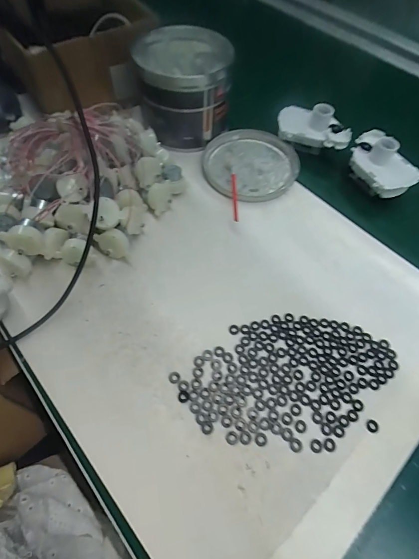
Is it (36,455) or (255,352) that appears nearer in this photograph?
(255,352)

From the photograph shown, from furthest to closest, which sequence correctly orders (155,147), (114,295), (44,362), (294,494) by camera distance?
(155,147), (114,295), (44,362), (294,494)

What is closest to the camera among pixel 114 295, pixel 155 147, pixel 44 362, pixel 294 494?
pixel 294 494

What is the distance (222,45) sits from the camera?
41.7 cm

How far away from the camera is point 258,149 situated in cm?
44.9

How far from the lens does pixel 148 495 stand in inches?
9.63

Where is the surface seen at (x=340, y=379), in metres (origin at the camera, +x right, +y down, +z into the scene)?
(0.124, 0.095, 0.297)

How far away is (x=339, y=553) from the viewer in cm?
23.3

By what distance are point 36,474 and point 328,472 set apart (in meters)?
0.338

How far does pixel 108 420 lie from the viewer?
272mm

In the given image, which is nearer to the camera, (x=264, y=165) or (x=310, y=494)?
(x=310, y=494)

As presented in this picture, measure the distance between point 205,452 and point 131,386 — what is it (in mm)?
86

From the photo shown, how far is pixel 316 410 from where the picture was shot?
0.282 meters

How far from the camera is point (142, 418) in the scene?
0.273 meters

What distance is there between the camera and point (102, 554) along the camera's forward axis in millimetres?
337

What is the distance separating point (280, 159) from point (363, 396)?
327 millimetres

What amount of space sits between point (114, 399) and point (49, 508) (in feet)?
0.584

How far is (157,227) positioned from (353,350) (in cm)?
25.6

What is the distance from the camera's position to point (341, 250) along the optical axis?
36.7 cm

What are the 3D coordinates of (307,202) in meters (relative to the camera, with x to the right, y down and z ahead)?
(0.123, -0.097, 0.396)

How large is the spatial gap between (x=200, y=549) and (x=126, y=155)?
385mm

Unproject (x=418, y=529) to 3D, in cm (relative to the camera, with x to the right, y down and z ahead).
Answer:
(16.3, 19.5, 24.3)
